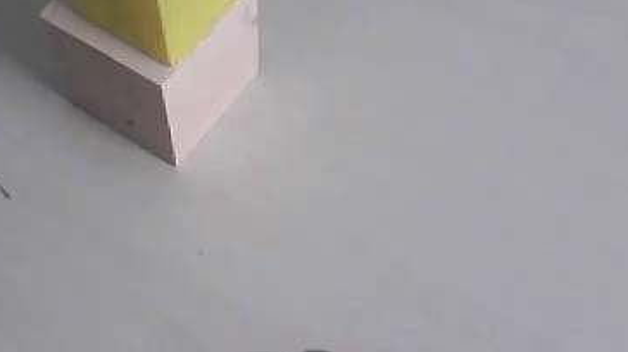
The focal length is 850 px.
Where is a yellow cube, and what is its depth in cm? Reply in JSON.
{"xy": [163, 6], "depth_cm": 38.3}
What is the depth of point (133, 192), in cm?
47.8
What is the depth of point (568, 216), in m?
0.47
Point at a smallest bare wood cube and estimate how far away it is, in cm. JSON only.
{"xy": [163, 106], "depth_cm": 43.5}
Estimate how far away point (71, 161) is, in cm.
48.9
